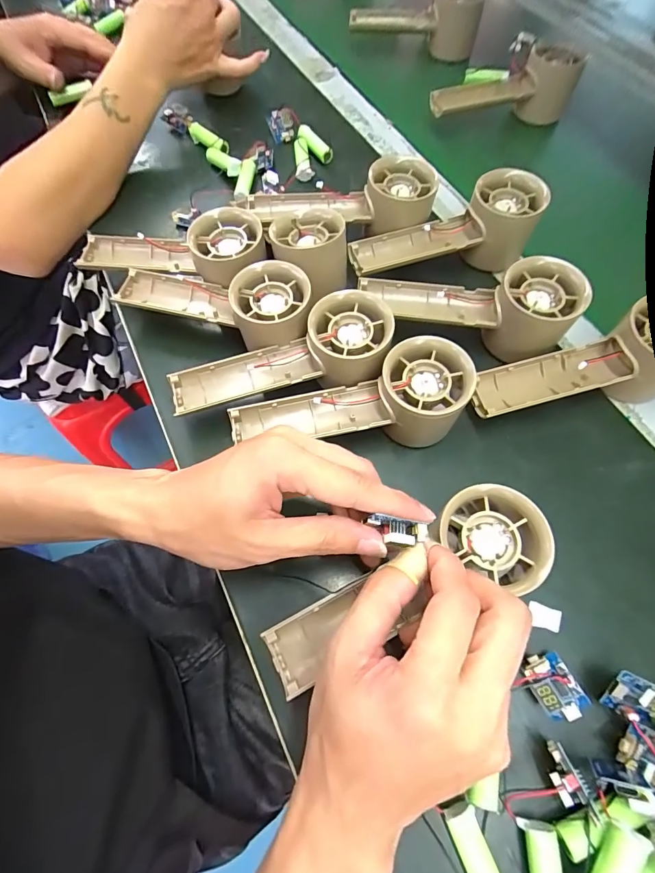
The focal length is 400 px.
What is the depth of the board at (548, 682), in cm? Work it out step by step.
Edges: (523, 660), (583, 713)
Physical size ≈ 4.4 cm
Size in pixels = sqrt((583 - 523)^2 + (713 - 660)^2) = 80 px
Distance = focal length * physical size / size in pixels = 400 * 4.4 / 80 = 22.0 cm
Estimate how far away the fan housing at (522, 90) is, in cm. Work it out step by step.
Edges: (431, 92), (567, 105)
Physical size ≈ 14.8 cm
Size in pixels = sqrt((567 - 431)^2 + (105 - 92)^2) = 137 px
Distance = focal length * physical size / size in pixels = 400 * 14.8 / 137 = 43.2 cm
